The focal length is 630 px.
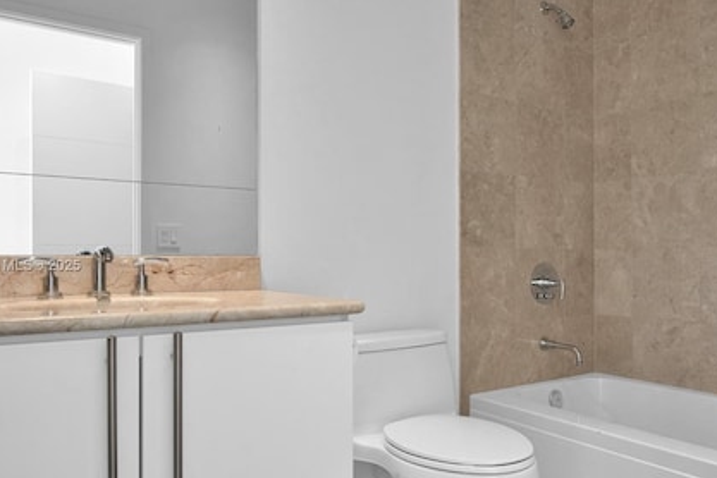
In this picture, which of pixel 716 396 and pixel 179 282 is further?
pixel 716 396

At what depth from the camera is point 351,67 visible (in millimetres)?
2219

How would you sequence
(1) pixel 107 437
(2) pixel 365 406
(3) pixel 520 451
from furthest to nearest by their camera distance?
(2) pixel 365 406 → (3) pixel 520 451 → (1) pixel 107 437

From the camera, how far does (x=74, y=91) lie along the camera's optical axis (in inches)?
71.2

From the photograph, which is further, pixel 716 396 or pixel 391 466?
pixel 716 396

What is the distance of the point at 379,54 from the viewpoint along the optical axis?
2285 mm

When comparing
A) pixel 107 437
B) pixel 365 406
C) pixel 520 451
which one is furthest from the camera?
pixel 365 406

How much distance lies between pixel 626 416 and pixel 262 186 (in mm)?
1809

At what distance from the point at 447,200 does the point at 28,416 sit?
1.63m

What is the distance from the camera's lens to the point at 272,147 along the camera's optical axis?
2.05 metres

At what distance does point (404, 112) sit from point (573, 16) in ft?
3.57

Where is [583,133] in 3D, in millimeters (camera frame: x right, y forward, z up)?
(1040, 2849, 487)

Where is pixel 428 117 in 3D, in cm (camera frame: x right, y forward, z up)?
(27, 239, 46)

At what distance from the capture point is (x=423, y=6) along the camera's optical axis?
2.39 meters

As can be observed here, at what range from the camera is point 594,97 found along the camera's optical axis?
290cm

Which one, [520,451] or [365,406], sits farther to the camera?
[365,406]

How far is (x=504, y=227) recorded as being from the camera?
254 centimetres

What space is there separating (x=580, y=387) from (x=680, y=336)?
0.47 meters

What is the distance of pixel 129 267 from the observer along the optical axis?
1807 mm

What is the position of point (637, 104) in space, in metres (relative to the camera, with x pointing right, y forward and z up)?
(1.23, 2.71, 0.59)

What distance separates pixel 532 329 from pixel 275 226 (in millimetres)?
1218

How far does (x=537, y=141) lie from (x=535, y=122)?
0.08 m

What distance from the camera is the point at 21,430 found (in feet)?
3.73
